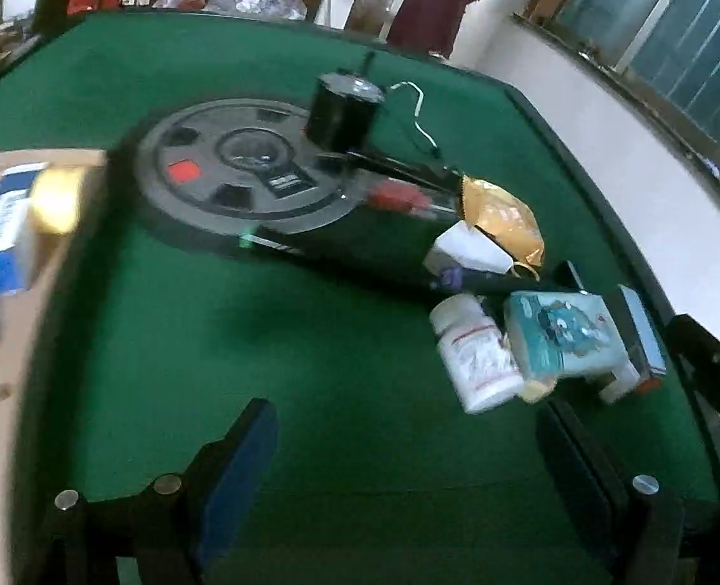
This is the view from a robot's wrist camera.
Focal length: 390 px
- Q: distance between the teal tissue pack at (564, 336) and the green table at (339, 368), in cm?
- 13 centimetres
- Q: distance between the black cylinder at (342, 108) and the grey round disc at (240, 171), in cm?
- 9 centimetres
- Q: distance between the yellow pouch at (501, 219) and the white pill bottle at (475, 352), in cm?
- 13 centimetres
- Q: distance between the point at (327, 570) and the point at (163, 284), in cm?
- 16 centimetres
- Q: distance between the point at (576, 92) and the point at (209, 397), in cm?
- 159 centimetres
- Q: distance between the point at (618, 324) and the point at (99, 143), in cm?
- 45 centimetres
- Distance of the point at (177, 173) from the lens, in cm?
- 24 centimetres
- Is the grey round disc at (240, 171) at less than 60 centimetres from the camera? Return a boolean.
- true
